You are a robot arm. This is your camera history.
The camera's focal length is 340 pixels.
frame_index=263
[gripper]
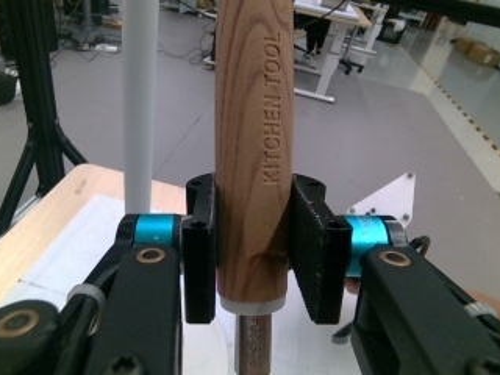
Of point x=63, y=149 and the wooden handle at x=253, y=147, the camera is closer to the wooden handle at x=253, y=147.
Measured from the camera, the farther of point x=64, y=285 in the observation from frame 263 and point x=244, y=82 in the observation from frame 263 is point x=64, y=285 in the observation from frame 263.
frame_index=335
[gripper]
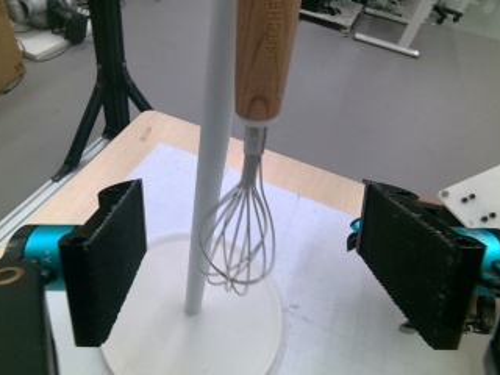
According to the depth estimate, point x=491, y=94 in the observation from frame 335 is 236.8 centimetres from the camera.
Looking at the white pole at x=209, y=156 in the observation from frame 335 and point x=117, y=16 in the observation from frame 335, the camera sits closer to the white pole at x=209, y=156 in the observation from frame 335.
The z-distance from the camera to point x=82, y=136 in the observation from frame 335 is 124.2 centimetres.
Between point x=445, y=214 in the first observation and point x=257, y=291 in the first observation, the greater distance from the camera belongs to point x=445, y=214 in the first observation.
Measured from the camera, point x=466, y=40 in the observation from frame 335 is 304.5 centimetres away.
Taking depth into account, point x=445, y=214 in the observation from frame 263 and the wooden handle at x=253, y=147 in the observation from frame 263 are 206.6 centimetres apart.
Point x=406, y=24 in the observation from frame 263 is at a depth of 591.9 centimetres.
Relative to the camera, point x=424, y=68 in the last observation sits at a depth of 248.3 centimetres.
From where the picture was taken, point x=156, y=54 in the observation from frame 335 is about 199.3 centimetres away.
